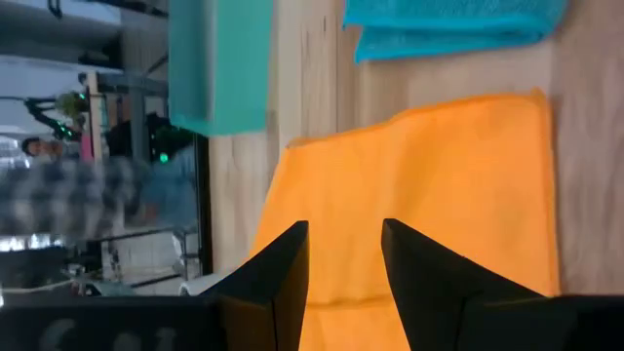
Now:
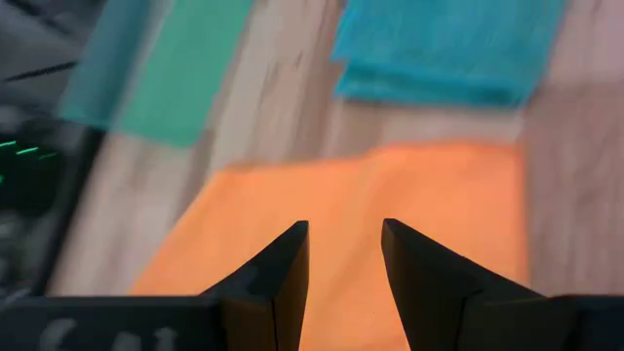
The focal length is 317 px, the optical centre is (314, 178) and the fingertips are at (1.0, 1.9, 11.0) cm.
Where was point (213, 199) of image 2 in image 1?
[284, 175]
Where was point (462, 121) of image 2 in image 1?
[484, 66]
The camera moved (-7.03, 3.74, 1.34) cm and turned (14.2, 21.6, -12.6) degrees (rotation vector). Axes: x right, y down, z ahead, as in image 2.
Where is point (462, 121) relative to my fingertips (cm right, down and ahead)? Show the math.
In image 1: (484, 66)
Lens distortion: small
With the camera's turn undone = (484, 66) rotated by (-14.2, -21.6, 12.6) degrees = (356, 178)
Parallax in x = 356 - 462 = -106 px
Pixels from centre = 356 - 314 = 42 px
Depth = (focal length * move right - pixels from centre * move ahead) / parallax = (317 * (-7.03) - 42 * 1.34) / (-106) = (-2228.51 - 56.28) / (-106) = -2284.79 / (-106) = 21.6 cm
Right of the camera ≈ 10.2 cm
Down from the camera ≈ -4.0 cm
From the fingertips = (right, down, depth) - fingertips = (10.2, -4.0, 21.6) - (1.0, 1.9, 11.0) = (9.2, -5.9, 10.6) cm
Between the fingers? no
